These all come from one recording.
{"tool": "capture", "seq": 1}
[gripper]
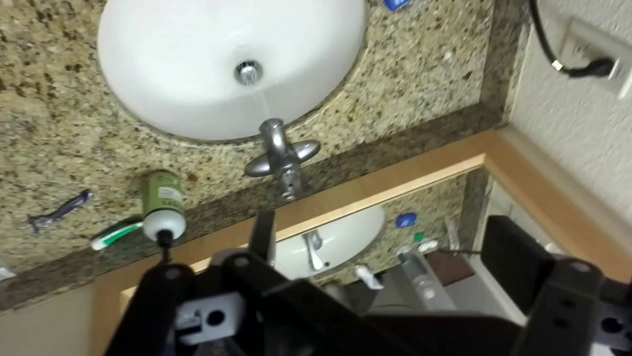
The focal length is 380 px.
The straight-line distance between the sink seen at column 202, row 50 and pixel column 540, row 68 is 55.4 cm.
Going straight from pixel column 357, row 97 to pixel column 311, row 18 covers 18.4 cm.
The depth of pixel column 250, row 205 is 76.5 cm.
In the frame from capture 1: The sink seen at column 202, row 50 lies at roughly 58.0 cm from the camera.
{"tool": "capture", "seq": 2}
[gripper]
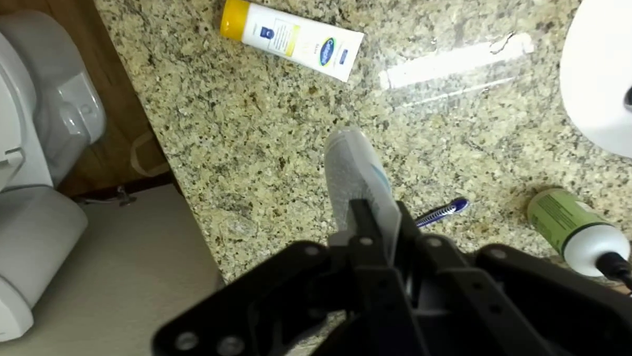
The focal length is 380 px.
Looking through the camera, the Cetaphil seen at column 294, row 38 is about 44.7 cm away.
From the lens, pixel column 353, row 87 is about 49.4 cm away.
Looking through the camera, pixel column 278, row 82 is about 49.2 cm away.
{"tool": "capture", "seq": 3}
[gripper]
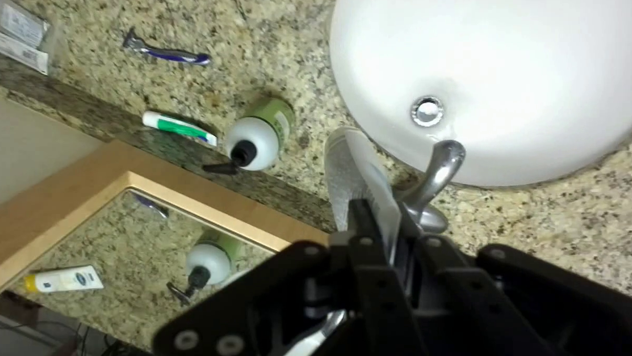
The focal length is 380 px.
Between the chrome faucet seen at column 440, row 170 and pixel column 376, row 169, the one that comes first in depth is pixel column 376, row 169.
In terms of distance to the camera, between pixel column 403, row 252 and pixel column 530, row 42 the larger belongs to pixel column 530, row 42.
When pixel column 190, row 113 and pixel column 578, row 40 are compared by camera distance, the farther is pixel column 190, row 113.
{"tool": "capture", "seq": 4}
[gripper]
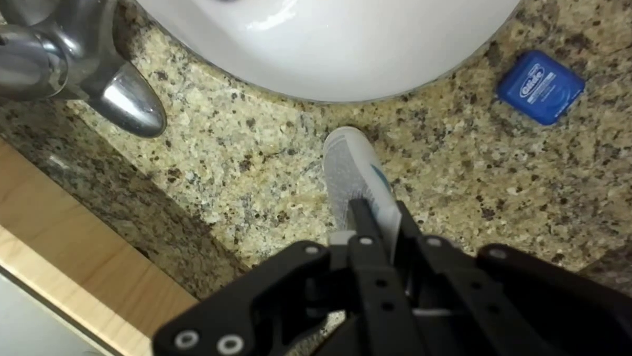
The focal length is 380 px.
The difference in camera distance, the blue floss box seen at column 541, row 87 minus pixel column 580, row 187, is -4.6 cm.
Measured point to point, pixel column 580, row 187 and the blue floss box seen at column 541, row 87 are 10.7 cm apart.
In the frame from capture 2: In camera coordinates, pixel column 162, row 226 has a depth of 112.6 cm.
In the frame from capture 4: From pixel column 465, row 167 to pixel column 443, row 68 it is 8.8 cm.
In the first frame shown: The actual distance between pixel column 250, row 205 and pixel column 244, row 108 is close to 19.7 cm.
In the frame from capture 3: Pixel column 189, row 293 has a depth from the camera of 56.1 cm.
